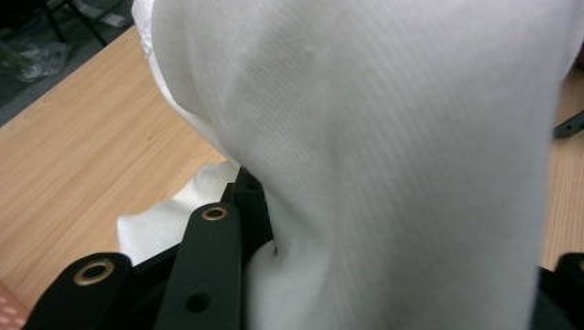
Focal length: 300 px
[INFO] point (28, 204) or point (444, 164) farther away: point (28, 204)
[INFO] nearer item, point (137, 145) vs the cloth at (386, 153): the cloth at (386, 153)
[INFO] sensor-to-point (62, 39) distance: 64.8 inches
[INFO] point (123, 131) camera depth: 12.9 inches
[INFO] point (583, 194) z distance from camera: 9.7 inches
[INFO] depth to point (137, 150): 12.3 inches
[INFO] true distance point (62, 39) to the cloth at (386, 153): 85.4 inches
